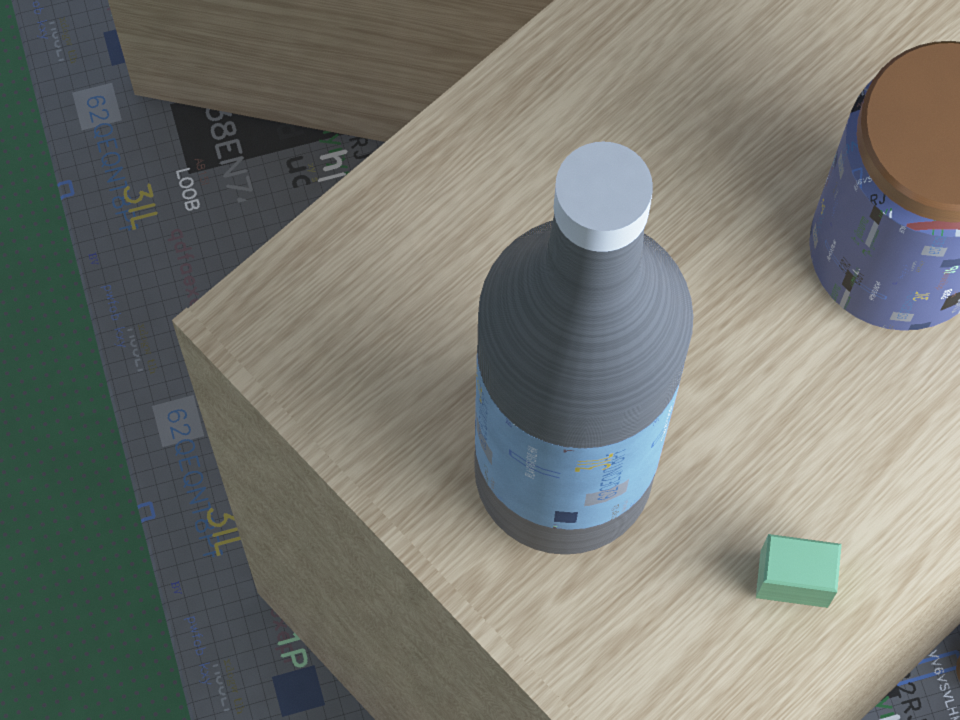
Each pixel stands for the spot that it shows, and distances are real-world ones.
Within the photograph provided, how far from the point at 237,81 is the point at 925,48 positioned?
2.305ft

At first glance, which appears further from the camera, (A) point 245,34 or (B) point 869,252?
(A) point 245,34

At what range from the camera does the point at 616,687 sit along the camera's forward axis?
1016 millimetres

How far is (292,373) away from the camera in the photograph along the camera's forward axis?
3.476 feet

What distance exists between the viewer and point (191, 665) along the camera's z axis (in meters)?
1.513

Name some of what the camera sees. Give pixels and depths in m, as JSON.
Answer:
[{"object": "bottle", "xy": [579, 360], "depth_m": 0.837}]

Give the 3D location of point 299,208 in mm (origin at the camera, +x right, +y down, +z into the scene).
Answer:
(-118, -99, 1614)

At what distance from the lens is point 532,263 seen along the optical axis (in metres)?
0.833

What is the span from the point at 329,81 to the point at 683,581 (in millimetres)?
616

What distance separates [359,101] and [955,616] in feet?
1.644

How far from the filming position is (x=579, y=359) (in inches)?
32.95

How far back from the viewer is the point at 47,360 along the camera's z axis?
7.298 feet

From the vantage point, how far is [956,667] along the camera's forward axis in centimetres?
151.5

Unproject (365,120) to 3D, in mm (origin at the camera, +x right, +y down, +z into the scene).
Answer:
(-74, -155, 1601)

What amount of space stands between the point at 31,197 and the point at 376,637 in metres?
1.127

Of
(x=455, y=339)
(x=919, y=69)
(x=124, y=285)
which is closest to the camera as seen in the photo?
(x=919, y=69)

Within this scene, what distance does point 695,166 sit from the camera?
1093 mm

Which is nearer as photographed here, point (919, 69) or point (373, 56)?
point (919, 69)
